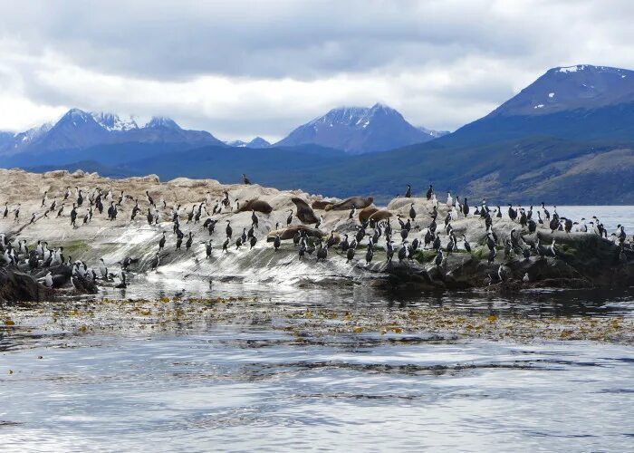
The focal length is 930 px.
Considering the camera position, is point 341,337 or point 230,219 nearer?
point 341,337

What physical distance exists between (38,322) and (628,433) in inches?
826

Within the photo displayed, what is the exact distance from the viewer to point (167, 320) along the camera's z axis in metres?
32.8

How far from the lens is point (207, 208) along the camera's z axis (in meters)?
72.1

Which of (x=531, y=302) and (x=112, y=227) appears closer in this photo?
(x=531, y=302)

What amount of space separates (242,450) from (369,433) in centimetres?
242

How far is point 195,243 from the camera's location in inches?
2254

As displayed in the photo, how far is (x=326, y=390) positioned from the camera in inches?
789

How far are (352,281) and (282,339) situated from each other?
1887 cm

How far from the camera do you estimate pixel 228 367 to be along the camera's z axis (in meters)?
23.0

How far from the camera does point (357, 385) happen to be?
807 inches

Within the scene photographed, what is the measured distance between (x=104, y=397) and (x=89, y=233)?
1817 inches

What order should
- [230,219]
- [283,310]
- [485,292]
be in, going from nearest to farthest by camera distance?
1. [283,310]
2. [485,292]
3. [230,219]

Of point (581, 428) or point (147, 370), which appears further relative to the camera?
point (147, 370)

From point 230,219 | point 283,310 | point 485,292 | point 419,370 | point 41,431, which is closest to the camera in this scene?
point 41,431

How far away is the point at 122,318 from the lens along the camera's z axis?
33.2 metres

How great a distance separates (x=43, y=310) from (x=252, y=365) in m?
14.9

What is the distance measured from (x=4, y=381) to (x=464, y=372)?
10485mm

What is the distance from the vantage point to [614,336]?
2741 cm

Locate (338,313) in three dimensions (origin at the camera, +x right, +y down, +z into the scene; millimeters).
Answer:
(803, 3265, 35094)

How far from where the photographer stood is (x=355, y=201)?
67688 millimetres

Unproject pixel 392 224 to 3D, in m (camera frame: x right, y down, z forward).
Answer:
(4.76, -0.14, 58.50)

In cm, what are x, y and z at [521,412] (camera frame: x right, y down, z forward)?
(395, 360, 1798)
